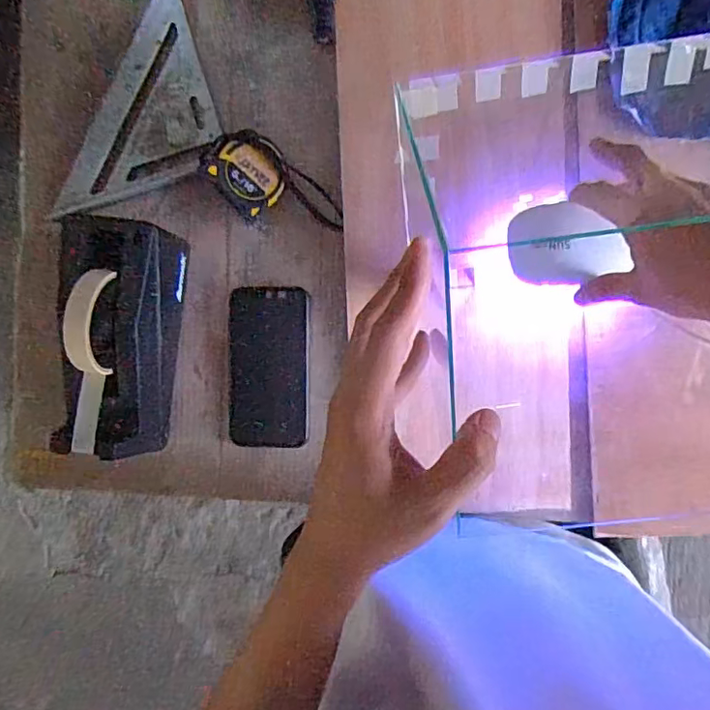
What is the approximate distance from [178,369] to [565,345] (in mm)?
364

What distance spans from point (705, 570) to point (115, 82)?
4.805ft

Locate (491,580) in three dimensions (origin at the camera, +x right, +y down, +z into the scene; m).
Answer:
(0.092, 0.152, 0.373)

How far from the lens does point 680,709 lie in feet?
0.85

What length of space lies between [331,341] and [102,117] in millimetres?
300

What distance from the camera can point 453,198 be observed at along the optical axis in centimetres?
49.5

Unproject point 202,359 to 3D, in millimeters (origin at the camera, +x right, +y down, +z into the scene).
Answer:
(-148, 4, 540)

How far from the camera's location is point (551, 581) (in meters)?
0.38

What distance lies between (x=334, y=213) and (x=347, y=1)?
18.3 centimetres

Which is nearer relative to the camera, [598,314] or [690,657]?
[690,657]

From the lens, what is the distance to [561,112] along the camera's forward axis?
48.0 cm

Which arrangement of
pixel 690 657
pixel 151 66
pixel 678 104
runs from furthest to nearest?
1. pixel 151 66
2. pixel 678 104
3. pixel 690 657

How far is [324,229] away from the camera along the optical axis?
514 millimetres

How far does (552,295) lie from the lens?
19.85 inches

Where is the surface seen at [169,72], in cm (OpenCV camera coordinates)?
(-17.4, -26.6, 52.2)

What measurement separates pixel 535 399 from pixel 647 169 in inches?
8.72

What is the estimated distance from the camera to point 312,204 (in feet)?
1.67

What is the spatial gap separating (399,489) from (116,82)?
1.554 ft

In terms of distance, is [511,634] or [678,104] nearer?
[511,634]

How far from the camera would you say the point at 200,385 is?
54.0 centimetres

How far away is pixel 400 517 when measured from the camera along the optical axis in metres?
0.26

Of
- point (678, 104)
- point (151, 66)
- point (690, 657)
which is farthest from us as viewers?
point (151, 66)
